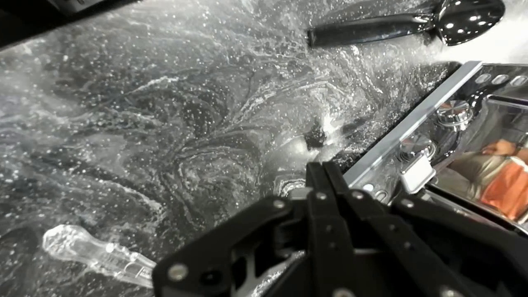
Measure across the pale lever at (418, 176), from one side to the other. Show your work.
Real size: about 2.5 cm
Edge pixels: (407, 163), (425, 184)
Size in the image = sqrt((425 - 407)^2 + (184 - 163)^2) = 28 px
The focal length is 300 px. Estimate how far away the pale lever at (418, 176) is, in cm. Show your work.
Distance from the camera = focal length * real size / size in the image = 300 * 2.5 / 28 = 26.8 cm
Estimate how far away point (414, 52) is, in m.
0.336
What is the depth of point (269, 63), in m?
0.264
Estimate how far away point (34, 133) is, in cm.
20.3
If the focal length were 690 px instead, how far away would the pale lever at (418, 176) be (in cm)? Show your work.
Distance from the camera = focal length * real size / size in the image = 690 * 2.5 / 28 = 61.6 cm
